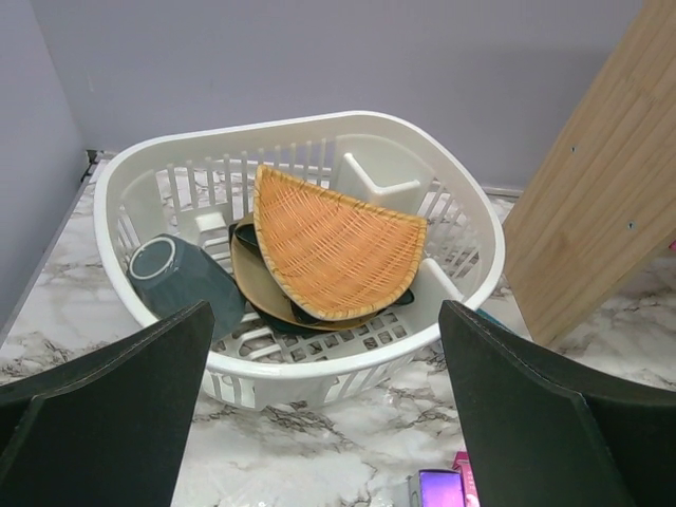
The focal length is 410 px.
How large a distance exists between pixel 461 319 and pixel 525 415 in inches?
1.77

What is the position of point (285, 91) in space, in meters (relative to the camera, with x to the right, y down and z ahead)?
(-0.084, -0.255, 0.630)

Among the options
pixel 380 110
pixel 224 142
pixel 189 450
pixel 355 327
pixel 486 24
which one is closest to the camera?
pixel 189 450

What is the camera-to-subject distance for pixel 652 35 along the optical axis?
0.400 metres

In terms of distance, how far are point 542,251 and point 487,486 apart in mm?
505

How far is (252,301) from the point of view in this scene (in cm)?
44.5

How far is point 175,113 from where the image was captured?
650 mm

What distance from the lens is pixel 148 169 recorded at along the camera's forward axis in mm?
454

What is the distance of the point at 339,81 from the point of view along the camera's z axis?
62.2 centimetres

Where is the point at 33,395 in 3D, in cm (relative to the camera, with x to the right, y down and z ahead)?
(-5.3, 2.4, 7.0)

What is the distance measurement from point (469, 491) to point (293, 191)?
0.381 m

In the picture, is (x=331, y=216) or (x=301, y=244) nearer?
(x=301, y=244)

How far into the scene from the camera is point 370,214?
1.803 feet

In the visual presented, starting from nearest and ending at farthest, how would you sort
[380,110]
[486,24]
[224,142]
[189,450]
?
[189,450], [224,142], [486,24], [380,110]

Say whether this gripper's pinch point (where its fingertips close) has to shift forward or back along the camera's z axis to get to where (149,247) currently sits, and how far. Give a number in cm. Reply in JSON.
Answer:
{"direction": "forward", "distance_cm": 24.0}

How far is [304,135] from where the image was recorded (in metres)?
0.534

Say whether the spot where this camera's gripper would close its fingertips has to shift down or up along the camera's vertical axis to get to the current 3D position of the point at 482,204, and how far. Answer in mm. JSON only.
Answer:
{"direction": "up", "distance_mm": 81}

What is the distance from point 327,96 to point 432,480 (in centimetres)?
53.4

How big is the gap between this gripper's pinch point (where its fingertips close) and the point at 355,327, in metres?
0.379

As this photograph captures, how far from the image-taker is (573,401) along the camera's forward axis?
0.210 ft

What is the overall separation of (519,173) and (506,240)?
21.4 centimetres

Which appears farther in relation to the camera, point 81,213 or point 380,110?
point 380,110

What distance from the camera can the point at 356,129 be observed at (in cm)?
56.5

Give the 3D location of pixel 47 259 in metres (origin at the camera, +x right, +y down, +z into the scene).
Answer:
(-0.377, 0.001, 0.525)

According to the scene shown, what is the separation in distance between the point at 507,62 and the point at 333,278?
16.80 inches

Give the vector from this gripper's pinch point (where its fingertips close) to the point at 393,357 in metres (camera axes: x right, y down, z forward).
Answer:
(0.048, 0.060, 0.180)
